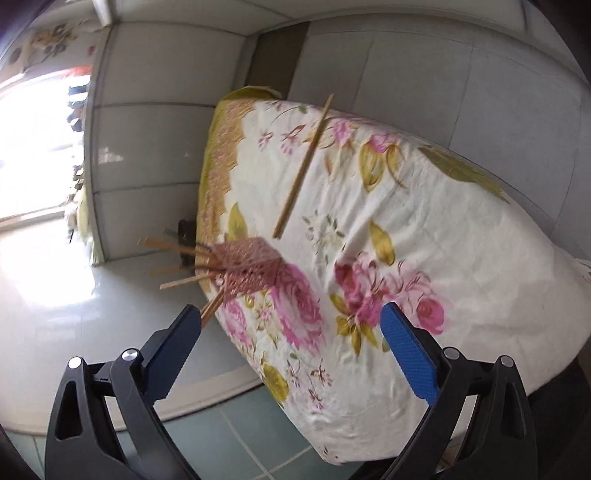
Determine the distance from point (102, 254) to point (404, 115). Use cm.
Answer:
Roughly 141.7 cm.
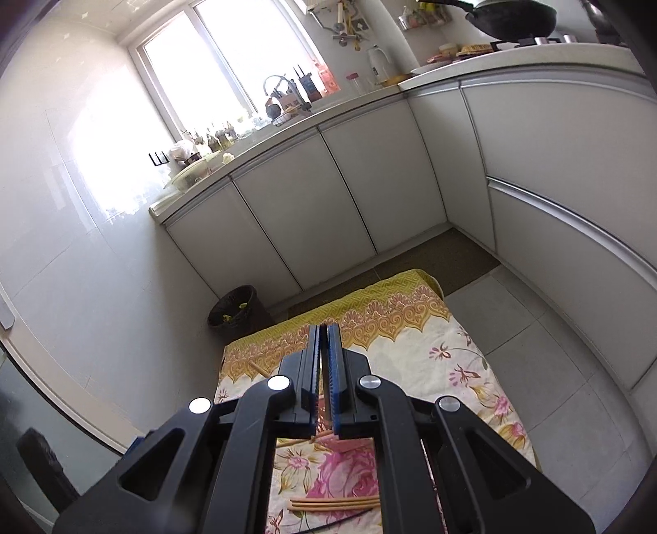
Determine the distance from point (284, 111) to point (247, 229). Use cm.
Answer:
Roughly 78.0 cm.
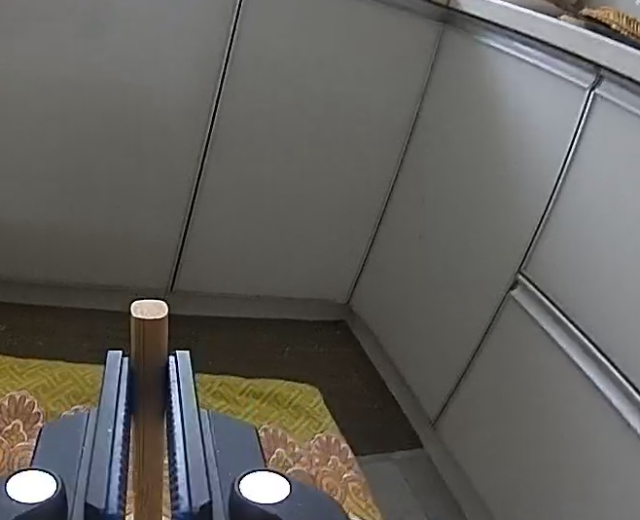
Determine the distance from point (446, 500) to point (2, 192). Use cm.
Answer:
Roughly 95.6 cm.
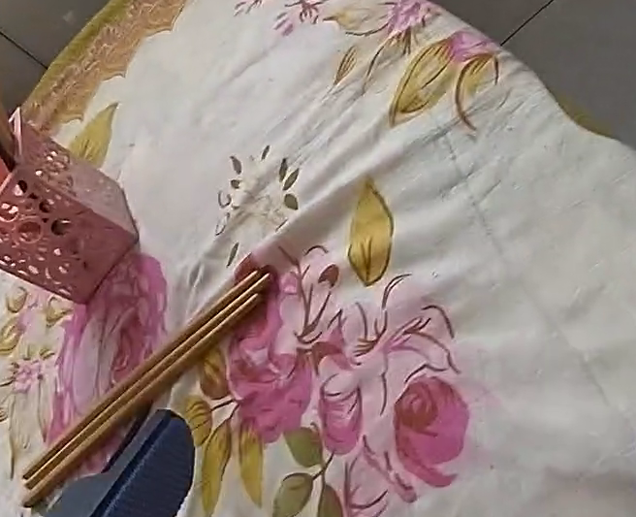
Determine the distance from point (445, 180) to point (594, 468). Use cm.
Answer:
Roughly 13.1 cm.
